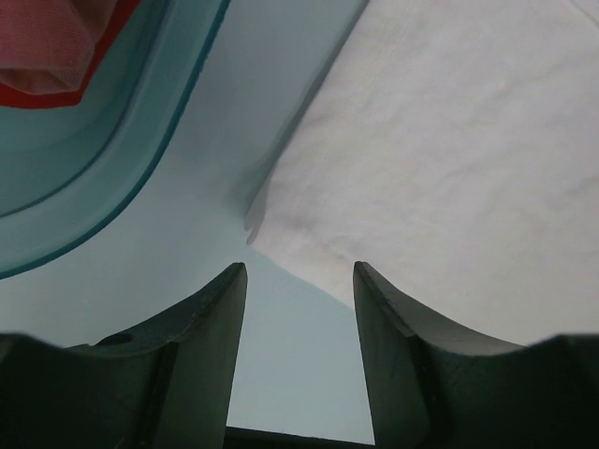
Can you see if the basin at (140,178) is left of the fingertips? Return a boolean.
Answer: true
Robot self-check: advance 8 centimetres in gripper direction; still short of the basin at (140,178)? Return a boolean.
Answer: false
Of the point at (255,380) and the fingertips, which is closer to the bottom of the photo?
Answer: the point at (255,380)
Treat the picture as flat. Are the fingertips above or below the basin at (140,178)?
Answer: below
